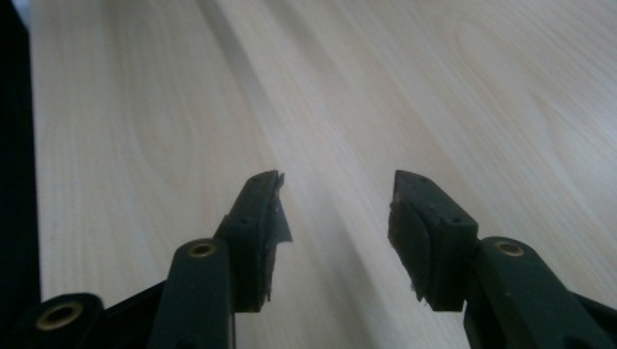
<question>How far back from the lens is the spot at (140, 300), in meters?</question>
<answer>Close to 0.062 meters.</answer>
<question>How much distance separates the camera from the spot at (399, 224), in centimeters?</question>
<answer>About 9.0 centimeters from the camera.</answer>
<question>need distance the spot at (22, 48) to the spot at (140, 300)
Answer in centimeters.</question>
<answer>Best guess: 23.0 centimeters.</answer>
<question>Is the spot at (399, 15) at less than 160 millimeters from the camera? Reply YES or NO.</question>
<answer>NO.</answer>
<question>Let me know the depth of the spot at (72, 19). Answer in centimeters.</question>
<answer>20.7 centimeters.</answer>
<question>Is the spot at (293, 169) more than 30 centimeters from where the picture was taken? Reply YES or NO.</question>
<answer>NO.</answer>
